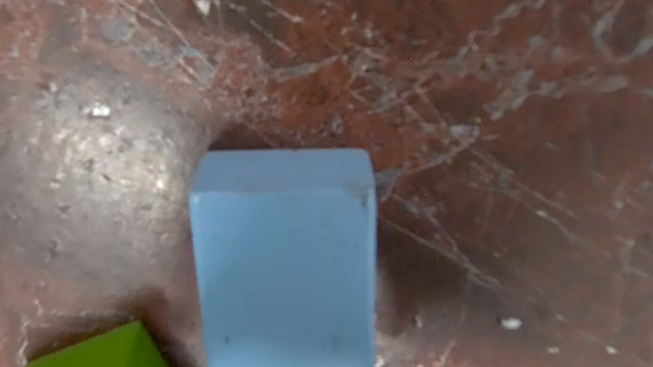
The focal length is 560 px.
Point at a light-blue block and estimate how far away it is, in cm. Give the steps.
Pixel: (280, 206)
Endpoints: (202, 324), (374, 324)
Size in pixels = 374 - 202 = 172 px
Physical size ~ 2.8 cm
Distance = focal length * physical size / size in pixels = 560 * 2.8 / 172 = 9.1 cm
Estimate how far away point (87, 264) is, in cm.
10.9
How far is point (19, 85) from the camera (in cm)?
9.7
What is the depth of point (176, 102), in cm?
9.6
